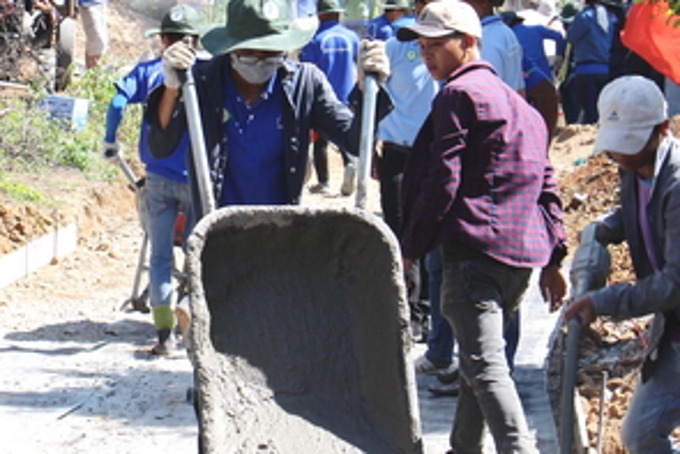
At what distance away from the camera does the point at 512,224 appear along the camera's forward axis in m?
5.84

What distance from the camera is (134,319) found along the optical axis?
34.7ft

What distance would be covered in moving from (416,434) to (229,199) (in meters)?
1.43

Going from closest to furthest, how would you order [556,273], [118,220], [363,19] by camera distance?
[556,273], [118,220], [363,19]

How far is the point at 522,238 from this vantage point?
19.2 feet

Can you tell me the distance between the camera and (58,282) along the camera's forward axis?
12.0 metres

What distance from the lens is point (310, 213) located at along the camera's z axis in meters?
5.38

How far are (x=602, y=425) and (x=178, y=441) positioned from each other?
1.89 meters

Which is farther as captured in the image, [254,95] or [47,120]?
[47,120]

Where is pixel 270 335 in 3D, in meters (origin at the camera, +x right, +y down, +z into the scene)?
(-0.23, 0.37, 5.46)

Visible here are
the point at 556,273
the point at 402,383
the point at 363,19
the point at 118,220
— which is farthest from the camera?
the point at 363,19

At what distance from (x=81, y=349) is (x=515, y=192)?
4343 mm

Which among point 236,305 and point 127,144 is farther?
point 127,144

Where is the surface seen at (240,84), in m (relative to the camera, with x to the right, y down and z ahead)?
(-0.37, -0.54, 6.04)

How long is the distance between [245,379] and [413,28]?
145 centimetres

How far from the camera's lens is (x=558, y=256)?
6.19 m

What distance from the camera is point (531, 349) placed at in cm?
906

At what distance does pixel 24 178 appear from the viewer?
47.2 ft

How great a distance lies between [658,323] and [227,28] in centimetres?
189

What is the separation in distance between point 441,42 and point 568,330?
142cm

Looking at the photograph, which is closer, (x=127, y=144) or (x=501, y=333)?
(x=501, y=333)

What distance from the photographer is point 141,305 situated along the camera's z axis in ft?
34.7

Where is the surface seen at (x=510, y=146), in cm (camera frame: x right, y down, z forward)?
(61, -29, 586)
